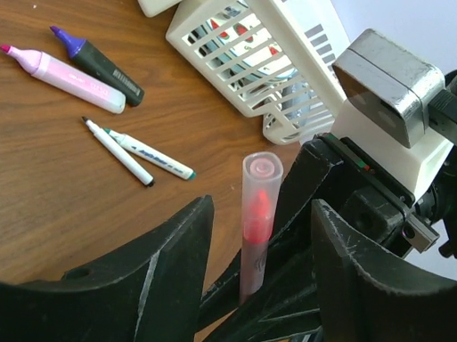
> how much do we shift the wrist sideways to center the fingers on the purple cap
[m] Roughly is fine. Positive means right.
-0.18
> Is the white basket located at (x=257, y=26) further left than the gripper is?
Yes.
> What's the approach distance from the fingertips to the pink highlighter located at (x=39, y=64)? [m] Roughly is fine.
0.16
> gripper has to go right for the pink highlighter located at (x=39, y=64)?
No.
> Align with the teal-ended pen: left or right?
left
